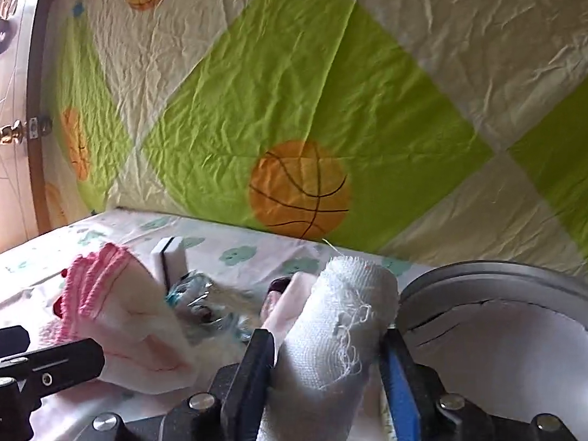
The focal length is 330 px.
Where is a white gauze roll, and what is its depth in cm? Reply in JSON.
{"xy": [318, 379], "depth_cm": 10.3}
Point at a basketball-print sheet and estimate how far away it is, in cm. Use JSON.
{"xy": [421, 70], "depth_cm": 32.4}
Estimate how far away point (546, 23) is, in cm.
24.8
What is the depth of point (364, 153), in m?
0.388
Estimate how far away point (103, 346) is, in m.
0.167
